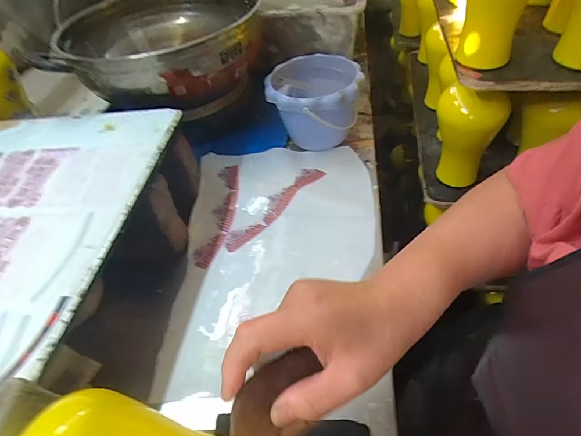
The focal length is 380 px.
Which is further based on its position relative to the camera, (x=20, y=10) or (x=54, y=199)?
(x=20, y=10)

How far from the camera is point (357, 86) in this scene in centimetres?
58.9

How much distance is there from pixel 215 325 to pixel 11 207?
27.0cm

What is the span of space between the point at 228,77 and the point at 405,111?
811 millimetres

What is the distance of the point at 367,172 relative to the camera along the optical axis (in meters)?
0.615

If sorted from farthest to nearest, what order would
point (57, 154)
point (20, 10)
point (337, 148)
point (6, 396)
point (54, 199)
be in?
point (20, 10)
point (337, 148)
point (57, 154)
point (54, 199)
point (6, 396)

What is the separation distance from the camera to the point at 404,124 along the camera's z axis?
1.203 meters

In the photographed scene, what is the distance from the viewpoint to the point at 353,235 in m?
0.526

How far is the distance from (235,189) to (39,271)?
0.297 metres

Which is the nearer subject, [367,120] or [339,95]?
[339,95]

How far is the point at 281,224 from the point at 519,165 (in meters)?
0.316

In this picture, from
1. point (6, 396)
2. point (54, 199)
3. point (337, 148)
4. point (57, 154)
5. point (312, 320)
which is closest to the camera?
point (312, 320)

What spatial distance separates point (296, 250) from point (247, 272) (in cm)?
7.0

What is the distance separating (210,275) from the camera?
514 millimetres

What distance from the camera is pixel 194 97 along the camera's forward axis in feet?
2.024

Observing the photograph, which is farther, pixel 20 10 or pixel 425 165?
pixel 20 10

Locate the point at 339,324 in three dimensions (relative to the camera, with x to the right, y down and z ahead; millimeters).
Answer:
(31, 67, 237)

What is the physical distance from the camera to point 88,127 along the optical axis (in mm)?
565

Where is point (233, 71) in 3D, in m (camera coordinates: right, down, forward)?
(-0.089, -0.233, 0.621)

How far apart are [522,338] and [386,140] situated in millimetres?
990

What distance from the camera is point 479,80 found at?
45.4cm

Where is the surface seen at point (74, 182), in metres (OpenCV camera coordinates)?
(-0.260, -0.043, 0.485)

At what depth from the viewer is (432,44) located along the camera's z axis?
750 millimetres
